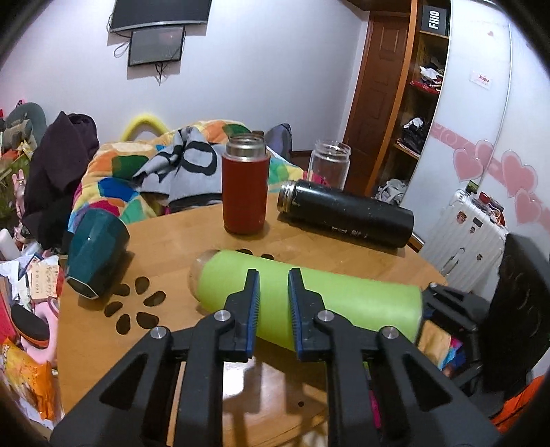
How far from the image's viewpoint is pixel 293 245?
0.932ft

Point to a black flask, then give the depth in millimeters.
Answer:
(347, 212), 287 millimeters

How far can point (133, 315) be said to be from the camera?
0.164m

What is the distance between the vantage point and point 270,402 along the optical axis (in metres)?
0.123

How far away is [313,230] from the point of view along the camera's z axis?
1.042 ft

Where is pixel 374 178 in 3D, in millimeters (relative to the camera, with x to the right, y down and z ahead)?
(769, -343, 1497)

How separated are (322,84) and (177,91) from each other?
1462 mm

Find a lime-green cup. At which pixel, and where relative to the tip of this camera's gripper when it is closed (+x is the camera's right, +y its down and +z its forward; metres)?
(344, 303), offset (0.040, 0.012, -0.018)

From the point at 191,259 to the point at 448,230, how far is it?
100.8 centimetres

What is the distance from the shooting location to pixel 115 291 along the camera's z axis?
0.593 ft

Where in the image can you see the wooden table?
(165, 247)

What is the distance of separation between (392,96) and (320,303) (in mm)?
2371

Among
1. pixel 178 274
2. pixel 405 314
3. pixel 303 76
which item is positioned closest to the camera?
pixel 405 314

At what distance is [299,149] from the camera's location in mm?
2285

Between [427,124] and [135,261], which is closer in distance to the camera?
[135,261]

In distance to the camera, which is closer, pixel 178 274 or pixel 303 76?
pixel 178 274

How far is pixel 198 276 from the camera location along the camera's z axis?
6.30 inches

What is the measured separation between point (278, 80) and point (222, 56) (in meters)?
0.584

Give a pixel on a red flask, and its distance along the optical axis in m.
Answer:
[245, 185], 0.247 m

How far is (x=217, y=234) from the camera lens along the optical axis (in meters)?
0.288

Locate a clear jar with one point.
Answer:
(330, 164)

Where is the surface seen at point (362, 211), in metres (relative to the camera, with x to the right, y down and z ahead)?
(0.123, -0.015, 0.282)

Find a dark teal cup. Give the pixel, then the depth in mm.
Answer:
[96,252], 159 mm
